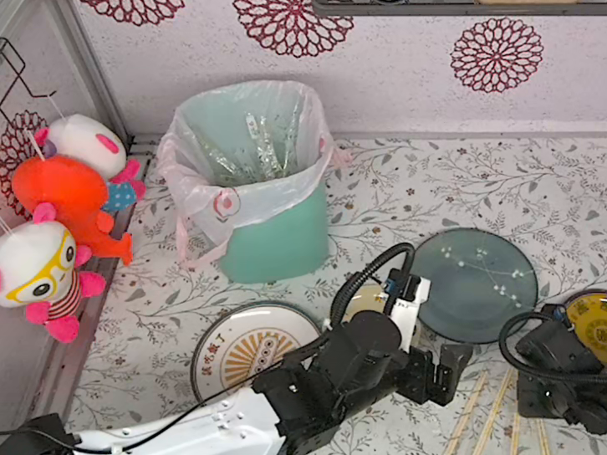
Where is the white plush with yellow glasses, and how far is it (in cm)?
(38, 268), 81.1 cm
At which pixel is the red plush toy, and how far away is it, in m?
(73, 188), 0.883 m
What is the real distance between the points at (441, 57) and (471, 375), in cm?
56.9
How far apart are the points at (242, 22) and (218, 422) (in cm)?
74.4
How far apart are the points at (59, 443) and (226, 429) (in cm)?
13.3
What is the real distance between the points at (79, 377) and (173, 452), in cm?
53.4
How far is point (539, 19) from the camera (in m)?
1.086
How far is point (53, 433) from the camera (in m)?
0.452
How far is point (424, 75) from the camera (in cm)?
117.8
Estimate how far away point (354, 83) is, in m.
1.194
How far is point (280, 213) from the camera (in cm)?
83.4
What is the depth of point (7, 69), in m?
0.854
